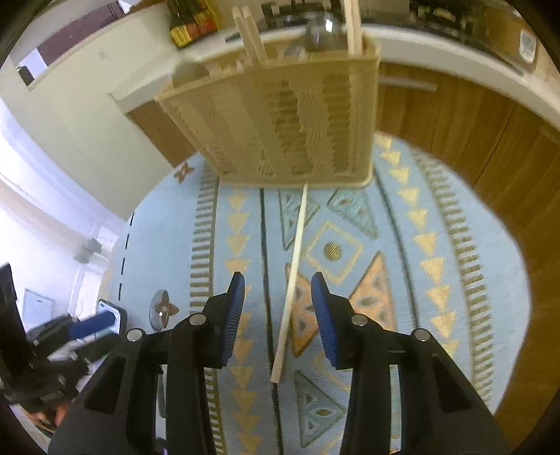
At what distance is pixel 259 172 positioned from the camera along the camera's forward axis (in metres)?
0.229

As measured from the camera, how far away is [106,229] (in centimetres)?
49.2

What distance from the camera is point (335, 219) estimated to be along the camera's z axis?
0.212 m

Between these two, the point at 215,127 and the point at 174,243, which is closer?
the point at 215,127

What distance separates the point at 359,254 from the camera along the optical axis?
19.1cm

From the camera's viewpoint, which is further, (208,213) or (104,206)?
(104,206)

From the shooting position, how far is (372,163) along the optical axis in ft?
0.748

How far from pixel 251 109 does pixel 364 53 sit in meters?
0.095

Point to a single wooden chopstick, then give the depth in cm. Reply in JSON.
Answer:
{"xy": [292, 280], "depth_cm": 19.6}

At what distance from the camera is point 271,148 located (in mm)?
190

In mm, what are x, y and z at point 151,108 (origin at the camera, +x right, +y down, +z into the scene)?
(-347, -324, 443)

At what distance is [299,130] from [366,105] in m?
0.058

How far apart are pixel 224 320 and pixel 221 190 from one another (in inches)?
8.53

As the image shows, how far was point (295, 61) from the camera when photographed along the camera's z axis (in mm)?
105

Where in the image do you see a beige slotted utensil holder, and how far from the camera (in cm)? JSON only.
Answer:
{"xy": [280, 118], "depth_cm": 15.6}

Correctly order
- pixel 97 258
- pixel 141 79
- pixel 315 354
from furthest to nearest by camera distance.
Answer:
pixel 97 258, pixel 141 79, pixel 315 354

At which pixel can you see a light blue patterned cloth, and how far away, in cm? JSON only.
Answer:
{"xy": [437, 280], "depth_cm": 15.8}

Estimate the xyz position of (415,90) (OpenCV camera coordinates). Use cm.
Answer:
(26.0, -26.3, 28.6)

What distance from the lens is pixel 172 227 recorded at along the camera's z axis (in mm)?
268

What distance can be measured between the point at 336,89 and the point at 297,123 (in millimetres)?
44
